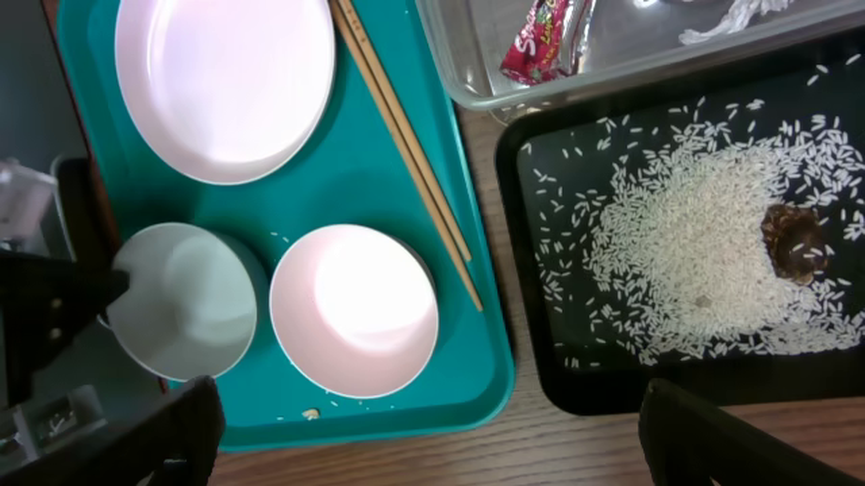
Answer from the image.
is the black tray at 749,378 more right than the gripper fingers -> yes
is the pink-white plate at 353,294 more right than the gripper fingers -> no
is the teal tray at 343,182 more right than the gripper fingers -> no
is the chopstick at 398,134 more right than the gripper fingers -> no
How deep is the pink-white plate at 353,294 relative to the fingertips, in the gripper's pointing direction? -> 21.4 centimeters
how much further forward from the jaw tips to the teal tray at 343,182 -> 24.0 centimeters
